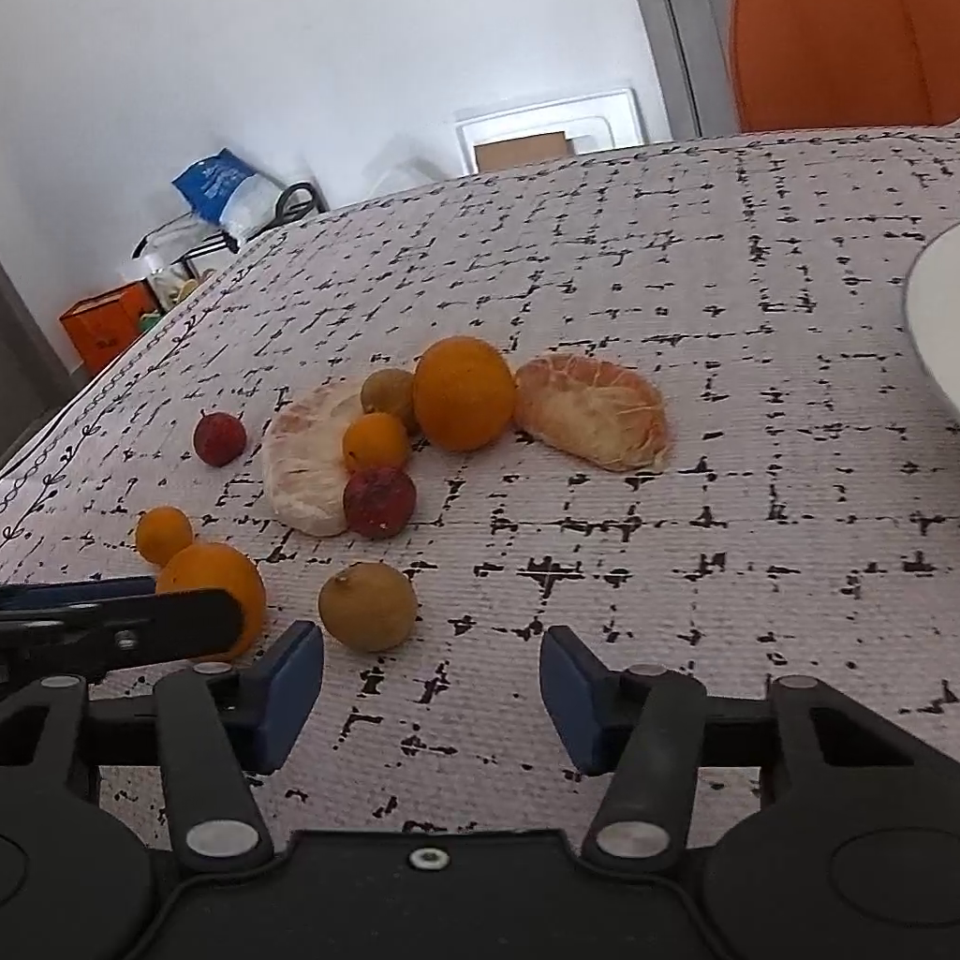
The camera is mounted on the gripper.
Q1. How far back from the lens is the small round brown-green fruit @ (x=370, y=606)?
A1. 7.5 inches

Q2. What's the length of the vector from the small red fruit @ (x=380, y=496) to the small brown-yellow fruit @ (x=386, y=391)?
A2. 2.3 inches

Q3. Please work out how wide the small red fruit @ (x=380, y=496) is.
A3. 0.9 inches

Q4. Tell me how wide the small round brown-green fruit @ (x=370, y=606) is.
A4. 1.1 inches

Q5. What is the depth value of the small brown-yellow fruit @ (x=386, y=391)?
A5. 10.7 inches

